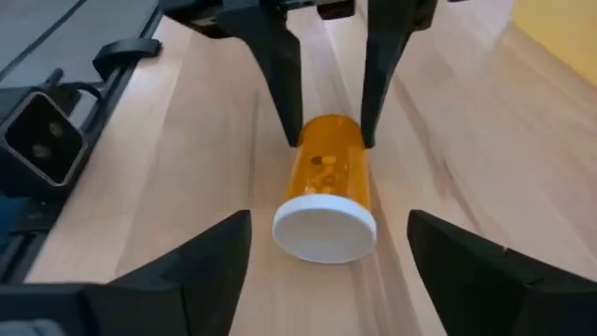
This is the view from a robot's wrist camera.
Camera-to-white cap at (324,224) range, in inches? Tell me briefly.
About 5.0 inches.

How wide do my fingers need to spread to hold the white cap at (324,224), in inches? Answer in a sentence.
It's about 1.7 inches across.

